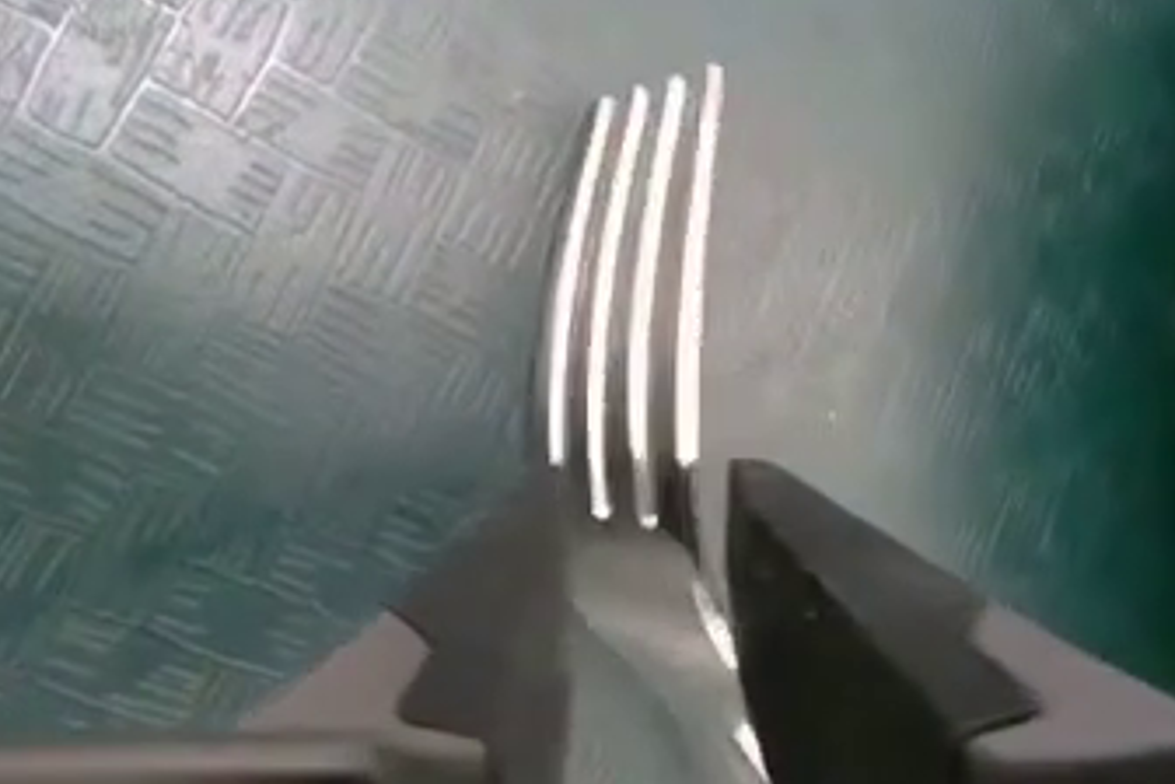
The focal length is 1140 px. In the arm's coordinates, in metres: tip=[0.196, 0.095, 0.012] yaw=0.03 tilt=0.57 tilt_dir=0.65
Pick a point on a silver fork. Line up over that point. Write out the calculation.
Silver fork: at (638, 306)
Going straight down, the gripper lands at: (547, 480)
Offset right in the picture ~ 0.009 m
Offset up in the picture ~ 0.020 m
Picture right, in the arm's axes = (cos(yaw), sin(yaw)) = (cos(0.03), sin(0.03)) = (1.000, 0.030)
Picture up, in the arm's axes = (-sin(yaw), cos(yaw)) = (-0.030, 1.000)
Move = offset right * picture right + offset up * picture up = 0.009 * (1.000, 0.030) + 0.020 * (-0.030, 1.000) = (0.008, 0.020) m
Target = tip + move = (0.196, 0.095) + (0.008, 0.020) = (0.204, 0.115) m
Distance to move = sqrt(0.008**2 + 0.020**2) = 0.022 m
Lined up before moving (within 0.02 m)? 0.022 >= 0.02, so no
